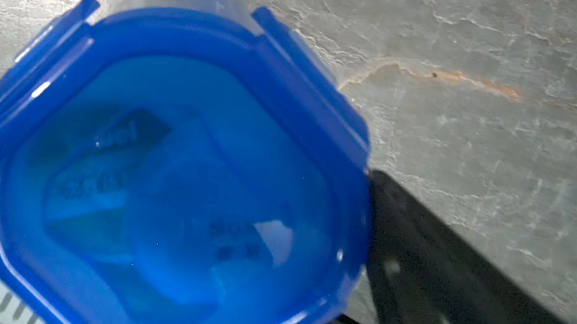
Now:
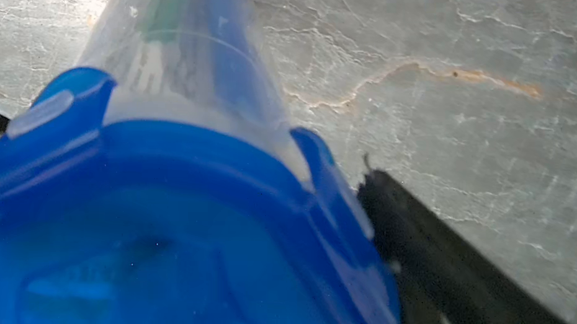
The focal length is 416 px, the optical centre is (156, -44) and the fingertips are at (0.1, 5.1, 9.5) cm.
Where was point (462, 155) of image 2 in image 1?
[446, 156]
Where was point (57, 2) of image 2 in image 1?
[54, 2]
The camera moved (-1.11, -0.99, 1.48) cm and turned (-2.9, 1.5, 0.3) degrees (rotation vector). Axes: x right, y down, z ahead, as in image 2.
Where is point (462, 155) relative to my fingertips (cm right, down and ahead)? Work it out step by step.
Match in image 1: (446, 156)
Lens distortion: small
Without the rotation = (446, 156) rotated by (2.9, -1.5, -0.3) degrees = (425, 126)
Disparity in x = 425 − 462 = -37 px
Pixels from centre = 425 − 156 = 269 px
Depth = (focal length × move right − pixels from centre × move ahead) / disparity = (416 × (-1.11) − 269 × 1.48) / (-37) = (-461.76 − 398.12) / (-37) = -859.88 / (-37) = 23.2 cm
Right of the camera ≈ 17.1 cm
Down from the camera ≈ 10.3 cm
From the fingertips = (right, down, depth) − fingertips = (17.1, 10.3, 23.2) − (0.1, 5.1, 9.5) = (17.0, 5.2, 13.7) cm
Between the fingers? no
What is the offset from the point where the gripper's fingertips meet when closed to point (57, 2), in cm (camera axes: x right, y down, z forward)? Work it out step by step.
Match in image 1: (54, 2)
Lens distortion: small
Without the rotation = (54, 2) rotated by (2.9, -1.5, -0.3) degrees = (43, -18)
Disparity in y = -18 − 2 = -20 px
Pixels from centre = -18 − (-44) = 26 px
Depth = (focal length × move down − pixels from centre × move ahead) / disparity = (416 × (-0.99) − 26 × 1.48) / (-20) = (-411.84 − 38.48) / (-20) = -450.32 / (-20) = 22.5 cm
Right of the camera ≈ -5.3 cm
Down from the camera ≈ 2.3 cm
From the fingertips = (right, down, depth) − fingertips = (-5.3, 2.3, 22.5) − (0.1, 5.1, 9.5) = (-5.4, -2.8, 13.0) cm
Between the fingers? no
